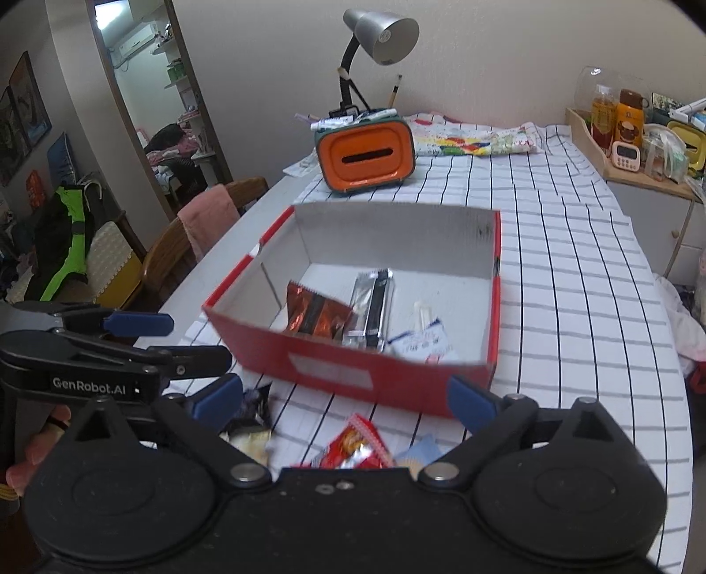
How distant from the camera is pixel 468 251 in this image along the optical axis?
1.295 feet

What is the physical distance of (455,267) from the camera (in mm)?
419

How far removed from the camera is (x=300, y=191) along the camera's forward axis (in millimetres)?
736

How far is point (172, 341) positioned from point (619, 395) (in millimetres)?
604

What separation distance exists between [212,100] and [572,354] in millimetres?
1362

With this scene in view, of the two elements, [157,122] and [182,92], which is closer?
[182,92]

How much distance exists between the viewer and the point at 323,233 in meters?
0.466

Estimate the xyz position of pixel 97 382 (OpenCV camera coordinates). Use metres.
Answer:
(-0.106, 0.035, 0.107)

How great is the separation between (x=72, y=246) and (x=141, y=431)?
1827 millimetres

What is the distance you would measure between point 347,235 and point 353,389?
227mm

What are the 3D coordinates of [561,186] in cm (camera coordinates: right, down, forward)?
(43.6, -23.2, 53.7)

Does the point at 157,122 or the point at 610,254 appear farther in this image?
the point at 157,122

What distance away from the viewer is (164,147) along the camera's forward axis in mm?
3045

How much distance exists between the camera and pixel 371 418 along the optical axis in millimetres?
316

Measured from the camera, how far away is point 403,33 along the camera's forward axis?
21.10 inches

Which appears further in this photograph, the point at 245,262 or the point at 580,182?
the point at 580,182

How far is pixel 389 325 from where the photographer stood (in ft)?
1.303

